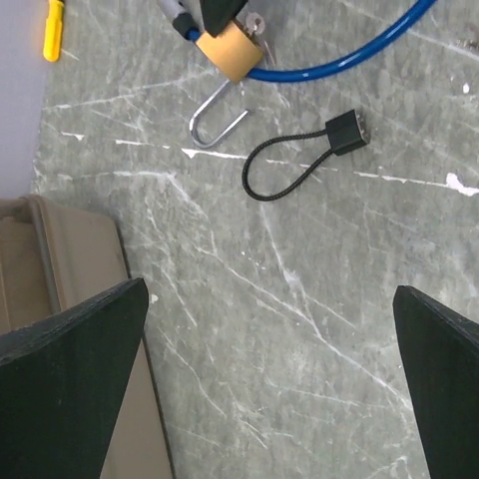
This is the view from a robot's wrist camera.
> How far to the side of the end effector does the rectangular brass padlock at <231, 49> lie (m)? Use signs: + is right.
-0.054
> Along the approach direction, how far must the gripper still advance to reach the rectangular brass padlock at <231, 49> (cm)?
33.9
